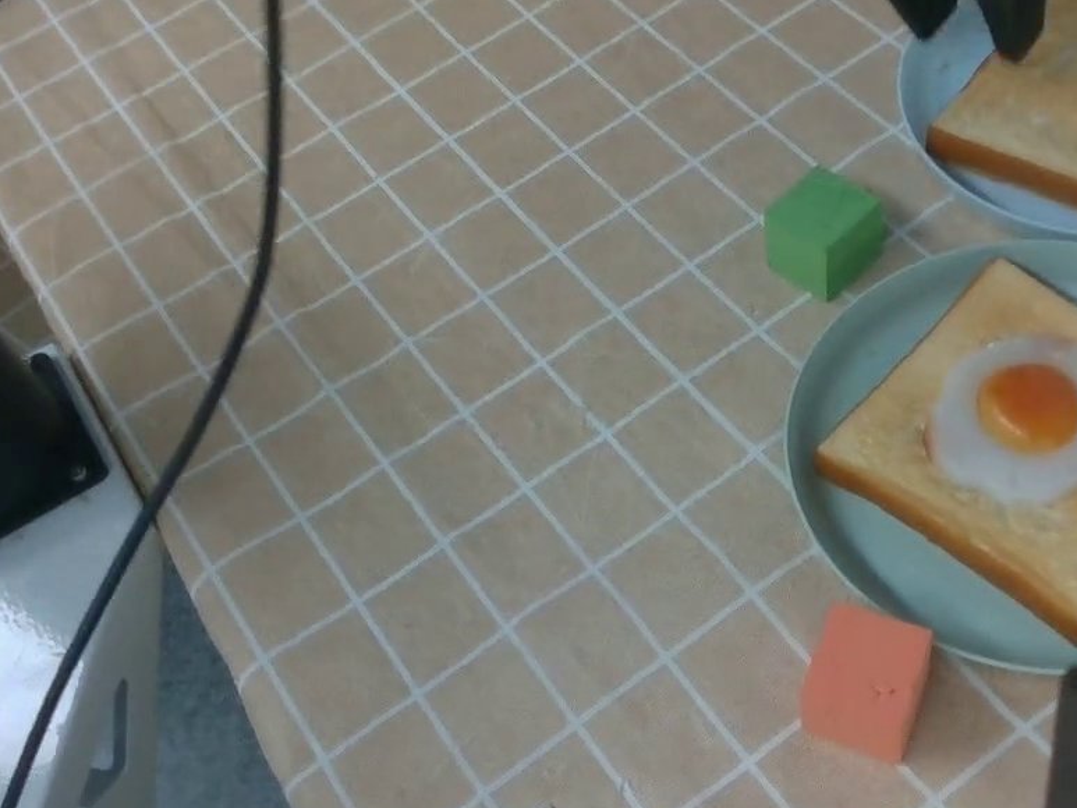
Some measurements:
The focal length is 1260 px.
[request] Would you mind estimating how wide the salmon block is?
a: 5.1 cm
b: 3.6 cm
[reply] b
